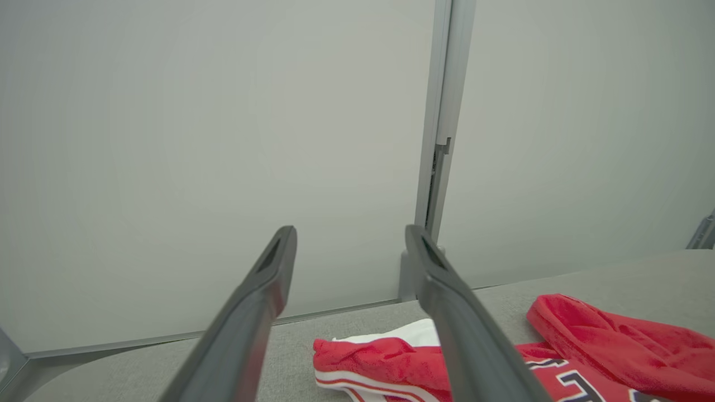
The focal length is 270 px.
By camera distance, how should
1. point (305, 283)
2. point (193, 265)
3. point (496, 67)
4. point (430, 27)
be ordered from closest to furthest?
point (430, 27) → point (496, 67) → point (193, 265) → point (305, 283)

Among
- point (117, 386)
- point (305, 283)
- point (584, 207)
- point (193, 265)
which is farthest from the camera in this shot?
point (584, 207)

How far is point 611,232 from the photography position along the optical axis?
29.83 inches

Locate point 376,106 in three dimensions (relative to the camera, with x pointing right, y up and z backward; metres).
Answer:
(0.034, 0.191, -0.488)

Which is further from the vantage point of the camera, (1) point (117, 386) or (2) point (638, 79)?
(2) point (638, 79)

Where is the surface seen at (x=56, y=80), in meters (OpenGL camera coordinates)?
(-0.435, 0.194, -0.369)

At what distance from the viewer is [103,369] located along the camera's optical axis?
27.8 cm

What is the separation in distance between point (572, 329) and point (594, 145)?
56.0 centimetres

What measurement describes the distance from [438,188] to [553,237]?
38.8 cm

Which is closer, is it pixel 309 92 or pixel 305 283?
pixel 309 92

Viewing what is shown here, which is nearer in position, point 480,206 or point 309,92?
point 309,92

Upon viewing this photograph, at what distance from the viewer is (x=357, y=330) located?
0.314 m

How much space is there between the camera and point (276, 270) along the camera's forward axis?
7.9cm

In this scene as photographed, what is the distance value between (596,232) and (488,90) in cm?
55.9

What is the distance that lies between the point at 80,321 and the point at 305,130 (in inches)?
24.70

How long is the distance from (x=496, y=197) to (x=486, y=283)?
0.864 ft

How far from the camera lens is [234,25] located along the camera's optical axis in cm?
39.2

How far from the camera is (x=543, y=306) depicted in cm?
28.2

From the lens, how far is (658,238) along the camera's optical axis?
0.812 metres

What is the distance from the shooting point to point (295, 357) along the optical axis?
0.279 m

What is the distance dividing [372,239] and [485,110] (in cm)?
34.7

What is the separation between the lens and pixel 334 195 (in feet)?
1.799

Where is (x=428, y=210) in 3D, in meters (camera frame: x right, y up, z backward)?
(0.163, 0.009, -0.626)
